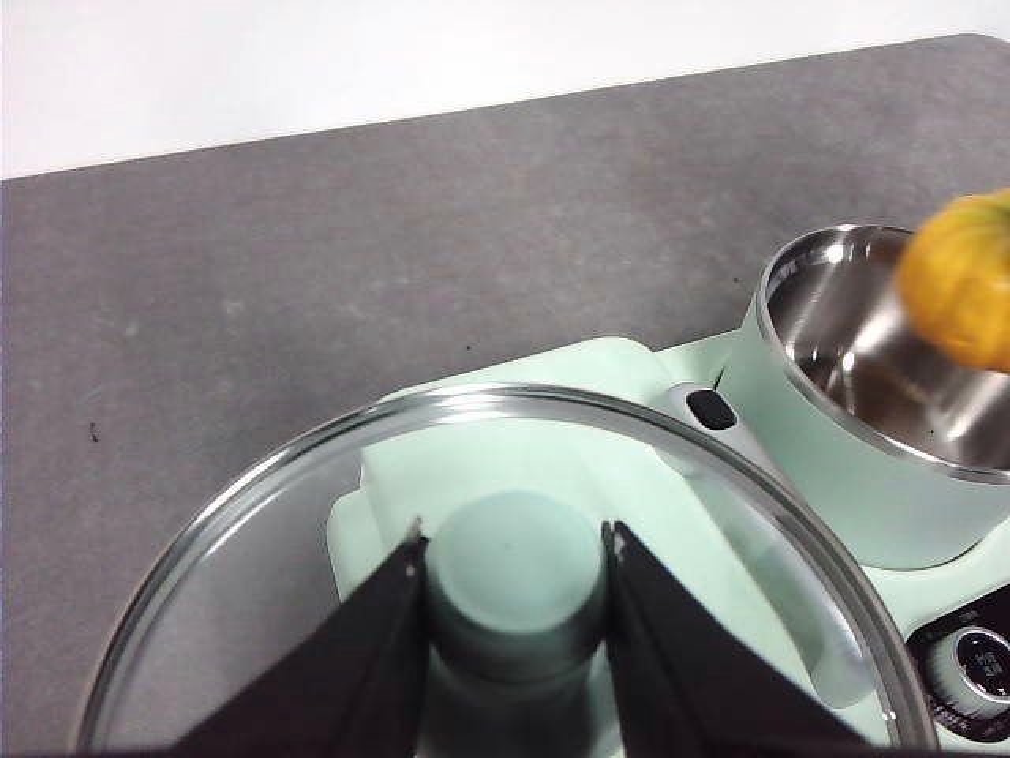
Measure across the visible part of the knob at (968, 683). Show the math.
True span ≈ 3.6 cm
Endpoints: (968, 627), (968, 716)
Apparent span = 716 - 627 = 89 px
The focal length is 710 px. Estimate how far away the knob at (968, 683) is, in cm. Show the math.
Distance = focal length · true span / apparent span = 710 · 3.6 / 89 = 28.7 cm
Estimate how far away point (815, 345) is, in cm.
40.1
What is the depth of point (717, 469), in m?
0.175
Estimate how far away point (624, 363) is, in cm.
37.8
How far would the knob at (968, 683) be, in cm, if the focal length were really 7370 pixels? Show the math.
Distance = focal length · true span / apparent span = 7370 · 3.6 / 89 = 298.1 cm
